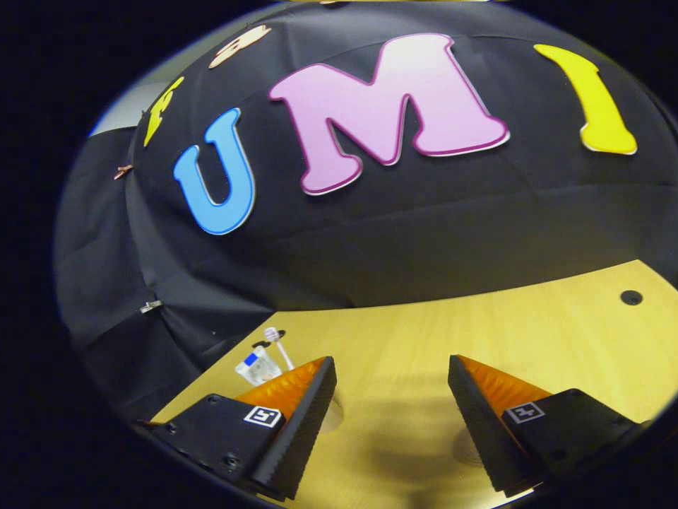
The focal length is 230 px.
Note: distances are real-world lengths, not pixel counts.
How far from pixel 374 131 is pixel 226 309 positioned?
75.9 centimetres

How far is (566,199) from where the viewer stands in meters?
0.230

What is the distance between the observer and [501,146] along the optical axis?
249mm

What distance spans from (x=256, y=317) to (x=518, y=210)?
32.21 inches

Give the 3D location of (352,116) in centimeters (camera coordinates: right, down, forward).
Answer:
(0.9, -25.5, 31.0)

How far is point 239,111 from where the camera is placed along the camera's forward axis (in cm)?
36.5

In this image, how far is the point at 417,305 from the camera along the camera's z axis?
473 millimetres

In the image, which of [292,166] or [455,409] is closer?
[455,409]

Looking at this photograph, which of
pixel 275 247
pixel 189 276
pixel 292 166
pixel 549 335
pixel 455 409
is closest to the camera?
pixel 455 409

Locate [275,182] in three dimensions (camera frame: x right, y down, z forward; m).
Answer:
(-0.132, -0.162, 0.423)

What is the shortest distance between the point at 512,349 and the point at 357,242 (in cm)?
35.2

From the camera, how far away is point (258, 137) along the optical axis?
15.09 inches

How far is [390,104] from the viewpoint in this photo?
280 millimetres

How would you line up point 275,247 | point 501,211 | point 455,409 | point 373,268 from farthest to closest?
point 275,247
point 373,268
point 501,211
point 455,409

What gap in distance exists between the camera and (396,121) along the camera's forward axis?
292 mm

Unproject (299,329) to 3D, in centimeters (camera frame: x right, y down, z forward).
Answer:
(-10.9, 22.0, 56.1)

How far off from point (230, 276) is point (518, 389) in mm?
734

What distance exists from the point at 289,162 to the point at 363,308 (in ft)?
1.368

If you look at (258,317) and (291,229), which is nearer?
(291,229)

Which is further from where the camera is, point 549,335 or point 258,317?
point 258,317

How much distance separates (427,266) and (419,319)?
12.4 centimetres

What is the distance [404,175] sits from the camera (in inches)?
13.28

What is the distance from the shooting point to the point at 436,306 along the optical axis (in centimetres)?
44.0
